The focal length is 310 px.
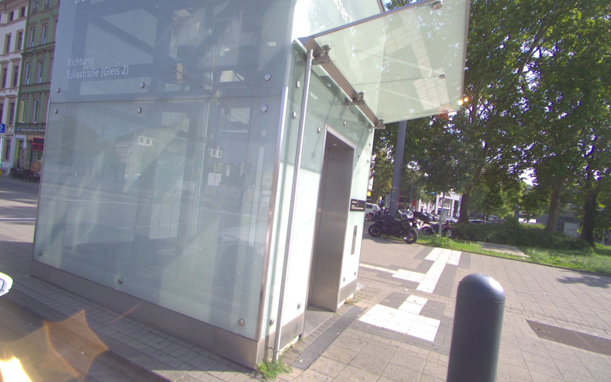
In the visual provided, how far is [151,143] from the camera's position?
3062mm

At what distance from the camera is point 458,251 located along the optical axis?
11.4 m

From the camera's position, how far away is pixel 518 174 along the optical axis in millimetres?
27406

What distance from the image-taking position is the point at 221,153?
2.68 meters

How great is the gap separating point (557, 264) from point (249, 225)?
40.4 feet

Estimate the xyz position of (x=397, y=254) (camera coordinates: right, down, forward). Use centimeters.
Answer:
(273, 161, 949)

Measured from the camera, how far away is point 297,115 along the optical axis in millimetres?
2599

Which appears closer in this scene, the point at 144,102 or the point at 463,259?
the point at 144,102

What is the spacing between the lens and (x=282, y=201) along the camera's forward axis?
260 cm

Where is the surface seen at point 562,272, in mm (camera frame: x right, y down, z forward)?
(7793, 2130, 9567)

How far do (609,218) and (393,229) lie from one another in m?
30.6

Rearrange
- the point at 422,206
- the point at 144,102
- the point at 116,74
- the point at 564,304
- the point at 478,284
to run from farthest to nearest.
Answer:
the point at 422,206, the point at 478,284, the point at 564,304, the point at 116,74, the point at 144,102

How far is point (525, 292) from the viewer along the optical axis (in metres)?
6.80

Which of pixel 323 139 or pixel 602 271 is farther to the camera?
pixel 602 271

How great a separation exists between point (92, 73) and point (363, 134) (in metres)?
3.33

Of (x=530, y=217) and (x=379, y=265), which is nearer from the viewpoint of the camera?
(x=379, y=265)

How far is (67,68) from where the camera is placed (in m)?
3.70

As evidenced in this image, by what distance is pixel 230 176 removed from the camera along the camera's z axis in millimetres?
2656

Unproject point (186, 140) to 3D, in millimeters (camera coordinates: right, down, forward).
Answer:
(-1096, -520, 2869)

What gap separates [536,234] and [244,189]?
25204 mm

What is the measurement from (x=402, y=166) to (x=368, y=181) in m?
11.1

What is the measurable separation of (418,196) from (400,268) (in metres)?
63.1

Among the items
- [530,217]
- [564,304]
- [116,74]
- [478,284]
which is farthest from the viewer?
[530,217]
